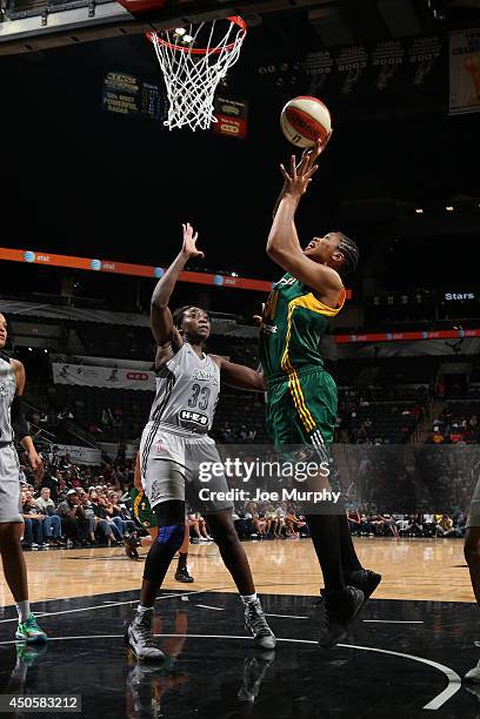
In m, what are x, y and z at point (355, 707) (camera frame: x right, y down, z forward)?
(0.45, 1.36, 3.20)

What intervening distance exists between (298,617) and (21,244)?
24047 millimetres

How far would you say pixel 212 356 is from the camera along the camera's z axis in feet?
16.4

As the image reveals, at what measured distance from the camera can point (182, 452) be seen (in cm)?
470

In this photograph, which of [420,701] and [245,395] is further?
[245,395]

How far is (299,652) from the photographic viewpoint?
4.43 metres

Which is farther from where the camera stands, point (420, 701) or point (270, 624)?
point (270, 624)

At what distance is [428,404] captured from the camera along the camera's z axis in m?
31.0

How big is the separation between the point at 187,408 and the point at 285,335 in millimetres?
932

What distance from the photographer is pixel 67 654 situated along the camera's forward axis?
167 inches

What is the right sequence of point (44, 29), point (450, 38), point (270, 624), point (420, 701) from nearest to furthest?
1. point (420, 701)
2. point (270, 624)
3. point (44, 29)
4. point (450, 38)

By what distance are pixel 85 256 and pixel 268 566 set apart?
19759 mm

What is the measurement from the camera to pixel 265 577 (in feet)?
30.9

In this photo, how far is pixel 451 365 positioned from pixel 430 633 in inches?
1132

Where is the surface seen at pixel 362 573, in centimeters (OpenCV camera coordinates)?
(63, 110, 419)

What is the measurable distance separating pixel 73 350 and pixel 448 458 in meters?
13.3

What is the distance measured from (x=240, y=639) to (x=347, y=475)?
1693cm

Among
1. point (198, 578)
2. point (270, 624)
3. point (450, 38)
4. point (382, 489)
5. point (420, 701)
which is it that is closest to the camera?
point (420, 701)

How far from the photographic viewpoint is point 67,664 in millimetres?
3984

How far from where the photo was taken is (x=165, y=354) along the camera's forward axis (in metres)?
4.75

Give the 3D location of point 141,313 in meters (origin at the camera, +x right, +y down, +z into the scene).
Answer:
(-3.69, -1.75, 30.78)

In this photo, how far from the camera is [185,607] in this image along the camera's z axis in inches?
249

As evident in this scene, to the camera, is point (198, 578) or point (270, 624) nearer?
point (270, 624)
